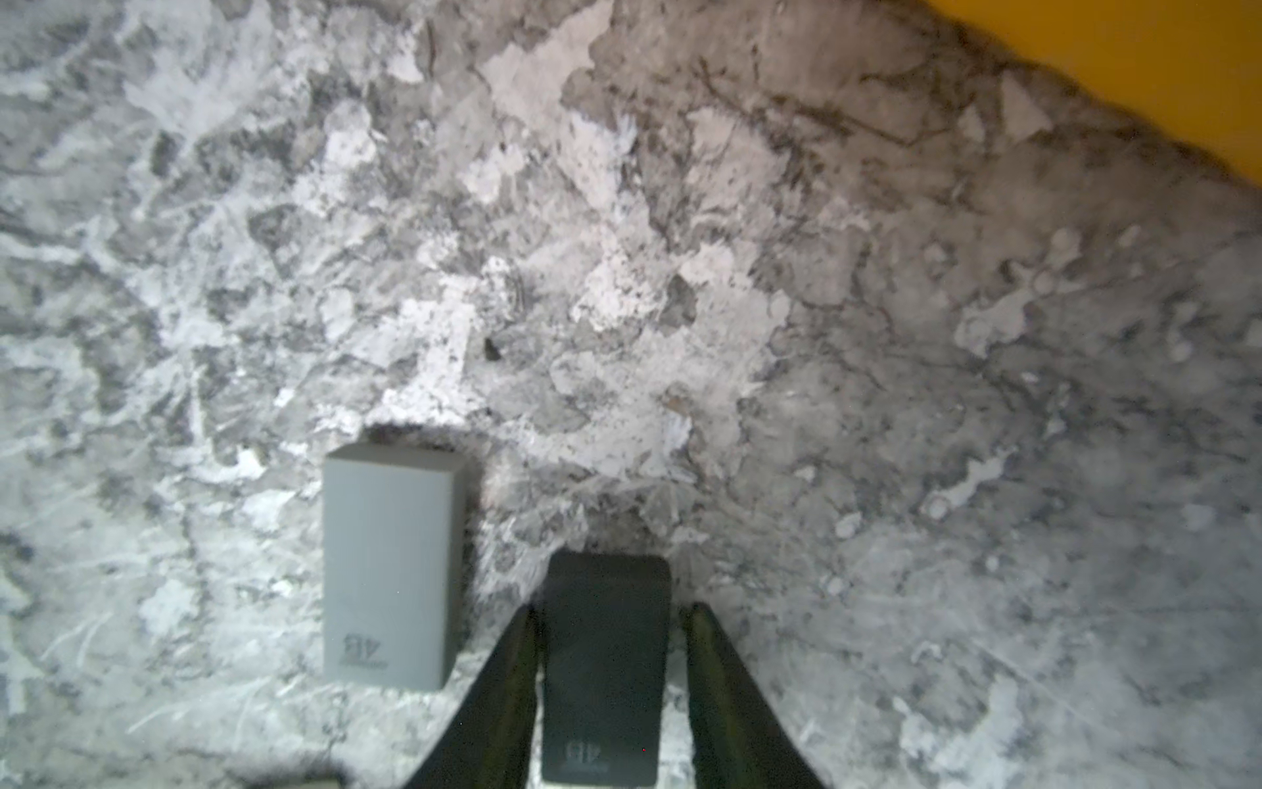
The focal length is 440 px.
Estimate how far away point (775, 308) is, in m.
0.086
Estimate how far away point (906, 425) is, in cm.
9.0
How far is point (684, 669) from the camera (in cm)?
9.8
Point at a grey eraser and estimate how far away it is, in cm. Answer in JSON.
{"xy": [392, 488], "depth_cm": 8.2}
